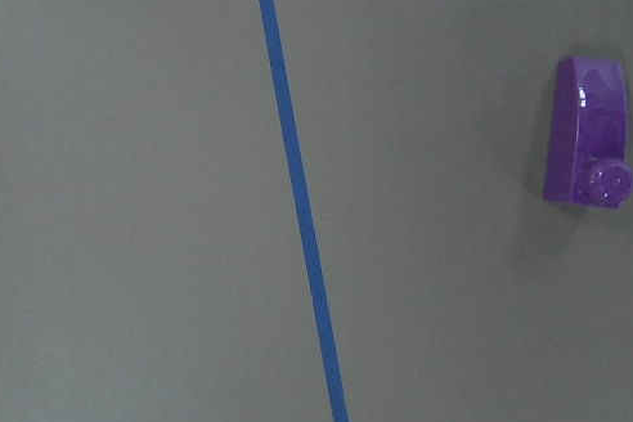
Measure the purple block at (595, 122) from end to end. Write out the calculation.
Actual size ≈ 9.4 cm
Edges: (586, 205), (602, 60)
Apparent size = √((602 - 586)² + (205 - 60)²) = 146 px
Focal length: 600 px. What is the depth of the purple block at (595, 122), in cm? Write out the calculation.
Depth = focal length · actual size / apparent size = 600 · 9.4 / 146 = 38.6 cm
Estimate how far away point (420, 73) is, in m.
0.411
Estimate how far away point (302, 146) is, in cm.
41.0
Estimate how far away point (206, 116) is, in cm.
41.3
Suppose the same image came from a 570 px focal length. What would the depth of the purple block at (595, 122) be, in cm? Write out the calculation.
Depth = focal length · actual size / apparent size = 570 · 9.4 / 146 = 36.7 cm
